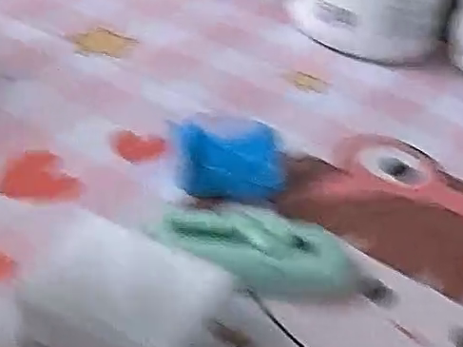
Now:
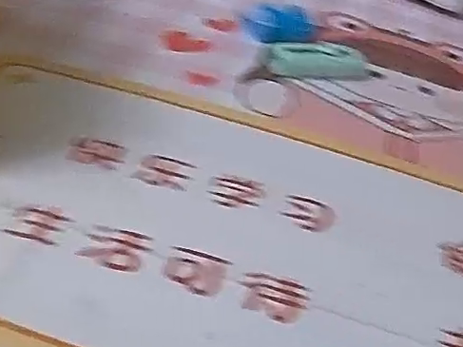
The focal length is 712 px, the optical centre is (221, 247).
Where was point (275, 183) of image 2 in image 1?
out of view
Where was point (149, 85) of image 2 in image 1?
out of view
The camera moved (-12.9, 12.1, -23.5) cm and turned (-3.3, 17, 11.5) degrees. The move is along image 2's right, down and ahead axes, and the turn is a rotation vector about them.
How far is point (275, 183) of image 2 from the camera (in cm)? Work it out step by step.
Same point in image 1: out of view, so can't triangulate
Depth by eye: about 36.7 cm
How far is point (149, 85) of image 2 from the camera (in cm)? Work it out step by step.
Same point in image 1: out of view, so can't triangulate
Depth by eye: about 42.0 cm
